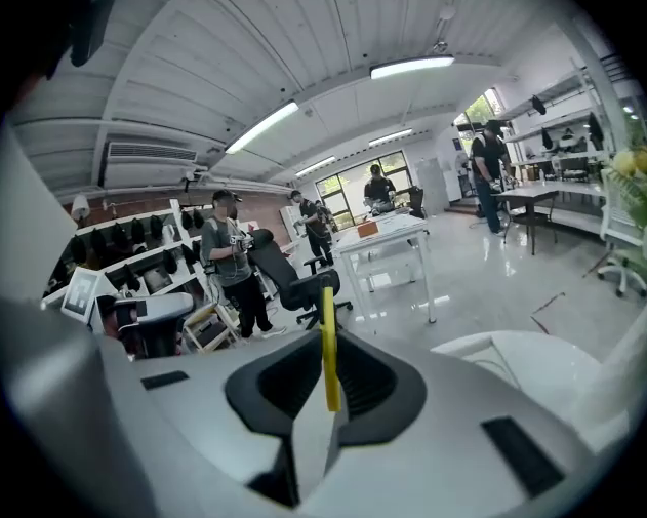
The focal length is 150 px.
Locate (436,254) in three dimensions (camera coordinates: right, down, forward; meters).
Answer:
(1.645, -0.052, 1.934)

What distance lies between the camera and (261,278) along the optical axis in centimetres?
256.0

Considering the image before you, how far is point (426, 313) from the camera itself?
1107mm

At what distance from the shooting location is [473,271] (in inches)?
48.70

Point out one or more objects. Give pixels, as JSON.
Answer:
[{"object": "yellow utility knife", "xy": [327, 326]}]

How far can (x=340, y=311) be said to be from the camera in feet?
5.47

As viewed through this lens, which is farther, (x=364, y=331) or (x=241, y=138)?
(x=241, y=138)

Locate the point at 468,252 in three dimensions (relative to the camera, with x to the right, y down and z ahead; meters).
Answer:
(1.919, -0.069, 1.574)

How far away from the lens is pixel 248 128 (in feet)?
5.05

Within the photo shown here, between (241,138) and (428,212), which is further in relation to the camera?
(428,212)

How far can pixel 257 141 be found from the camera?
232.5 cm

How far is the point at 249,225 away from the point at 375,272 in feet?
8.21

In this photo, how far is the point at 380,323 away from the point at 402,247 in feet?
2.24

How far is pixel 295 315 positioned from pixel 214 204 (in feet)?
5.09

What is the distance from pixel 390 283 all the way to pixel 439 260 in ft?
2.60

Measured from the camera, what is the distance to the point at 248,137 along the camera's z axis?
5.516 feet

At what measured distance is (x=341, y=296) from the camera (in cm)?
194.9

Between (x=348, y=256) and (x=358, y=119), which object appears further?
(x=358, y=119)
